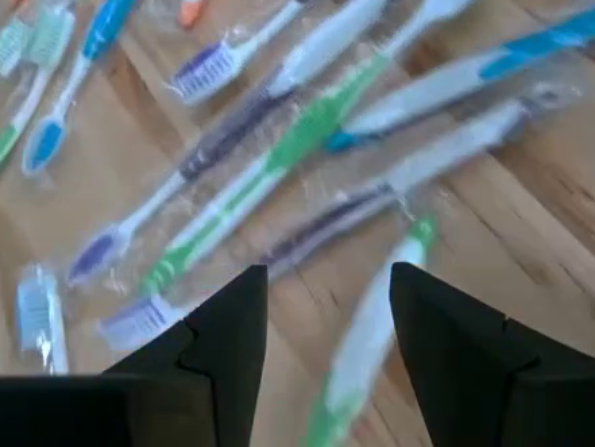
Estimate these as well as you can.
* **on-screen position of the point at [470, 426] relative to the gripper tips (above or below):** Below.
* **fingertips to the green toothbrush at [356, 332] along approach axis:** 1.0 inches.
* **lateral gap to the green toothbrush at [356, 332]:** 0.4 inches to the right.
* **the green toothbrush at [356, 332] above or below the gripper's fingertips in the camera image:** Below.
